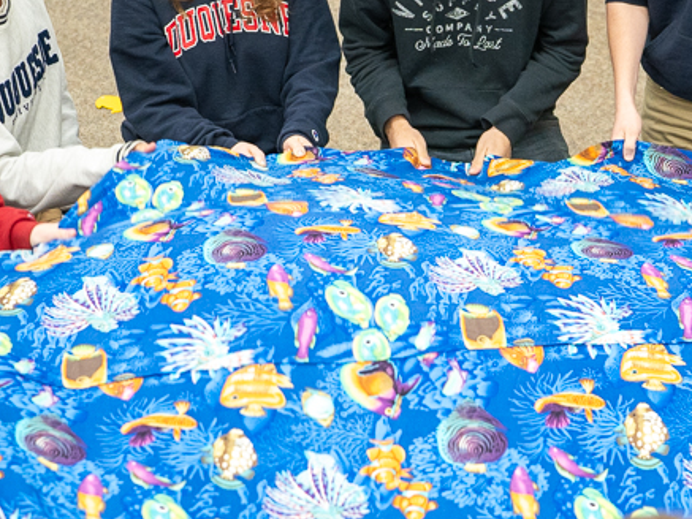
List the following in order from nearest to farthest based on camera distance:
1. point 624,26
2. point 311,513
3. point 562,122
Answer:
point 311,513
point 624,26
point 562,122

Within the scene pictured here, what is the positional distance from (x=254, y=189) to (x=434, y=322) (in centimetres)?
52

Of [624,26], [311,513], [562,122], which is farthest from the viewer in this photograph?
[562,122]

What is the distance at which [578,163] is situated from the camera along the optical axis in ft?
8.56

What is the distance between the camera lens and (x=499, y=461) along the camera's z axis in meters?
1.88

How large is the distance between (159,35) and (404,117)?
0.51m

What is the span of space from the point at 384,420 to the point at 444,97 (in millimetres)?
1177

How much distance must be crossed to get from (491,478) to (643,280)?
1.32 feet

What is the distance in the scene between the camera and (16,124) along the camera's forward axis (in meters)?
3.03

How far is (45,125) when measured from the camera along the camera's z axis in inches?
124

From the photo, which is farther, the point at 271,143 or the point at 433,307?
the point at 271,143

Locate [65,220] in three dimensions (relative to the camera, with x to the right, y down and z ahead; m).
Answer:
(-0.49, -0.07, 2.58)

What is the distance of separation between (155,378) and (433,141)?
1.16m

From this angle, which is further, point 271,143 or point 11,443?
point 271,143

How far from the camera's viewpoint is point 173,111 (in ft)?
9.44

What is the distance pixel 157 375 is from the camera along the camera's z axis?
2015 mm

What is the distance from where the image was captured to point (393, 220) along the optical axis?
2245 millimetres

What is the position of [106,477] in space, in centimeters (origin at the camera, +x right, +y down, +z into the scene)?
(-31, 29, 194)

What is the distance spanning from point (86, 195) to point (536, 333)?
103cm

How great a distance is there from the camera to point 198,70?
116 inches

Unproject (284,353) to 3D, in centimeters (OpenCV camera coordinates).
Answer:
(-8, 13, 200)

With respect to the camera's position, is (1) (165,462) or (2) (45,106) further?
(2) (45,106)

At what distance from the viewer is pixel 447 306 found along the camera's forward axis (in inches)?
79.7
